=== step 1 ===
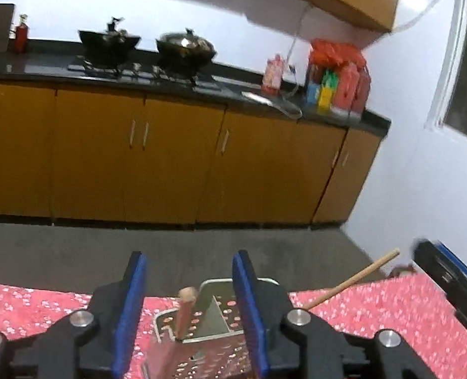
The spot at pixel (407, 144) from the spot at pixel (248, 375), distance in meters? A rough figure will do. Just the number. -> 1.8
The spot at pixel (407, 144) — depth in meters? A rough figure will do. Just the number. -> 1.7
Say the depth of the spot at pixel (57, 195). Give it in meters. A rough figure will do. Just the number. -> 1.2
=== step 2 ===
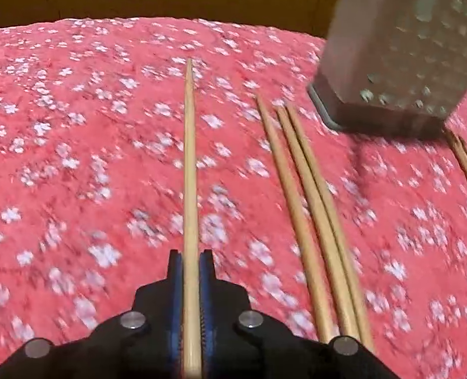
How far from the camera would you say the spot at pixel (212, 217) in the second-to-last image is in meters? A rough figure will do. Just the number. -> 1.6
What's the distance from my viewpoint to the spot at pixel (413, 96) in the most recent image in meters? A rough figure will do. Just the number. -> 0.2
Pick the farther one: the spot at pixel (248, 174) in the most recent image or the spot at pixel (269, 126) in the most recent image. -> spot at pixel (269, 126) in the most recent image
